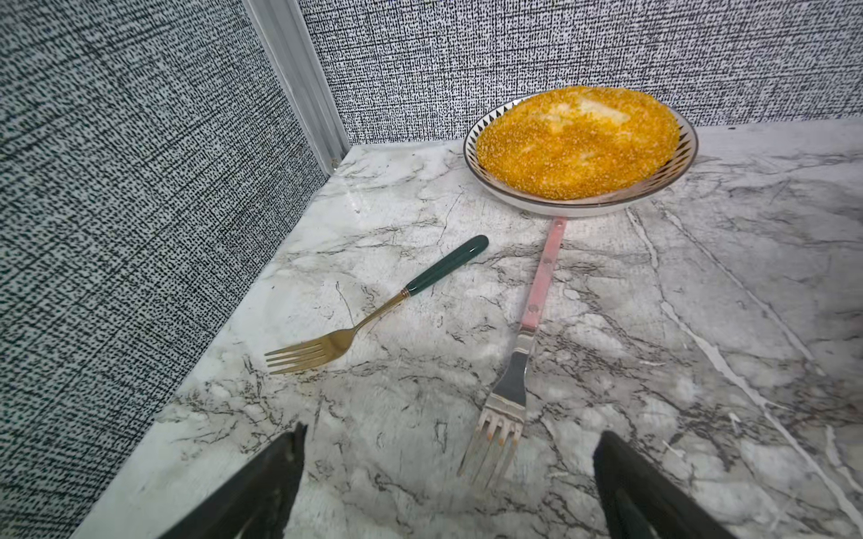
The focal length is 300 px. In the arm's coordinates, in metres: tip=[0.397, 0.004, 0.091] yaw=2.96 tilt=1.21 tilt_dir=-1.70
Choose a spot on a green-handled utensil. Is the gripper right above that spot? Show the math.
Green-handled utensil: pixel (316, 352)
Going straight down, the gripper lands at: (463, 493)
Error right in the picture ~ -0.104 m
Error up in the picture ~ 0.084 m
Picture right, in the arm's axes = (cos(yaw), sin(yaw)) = (cos(2.96), sin(2.96)) = (-0.984, 0.181)
Picture up, in the arm's axes = (-sin(yaw), cos(yaw)) = (-0.181, -0.984)
Move = error right * picture right + error up * picture up = -0.104 * (-0.984, 0.181) + 0.084 * (-0.181, -0.984) = (0.087, -0.101) m
Target = tip + move = (0.397, 0.004) + (0.087, -0.101) = (0.484, -0.097) m
Distance to move = sqrt(0.087**2 + (-0.101)**2) = 0.133 m
Lined up (within 0.02 m)? 0.133 >= 0.02, so no
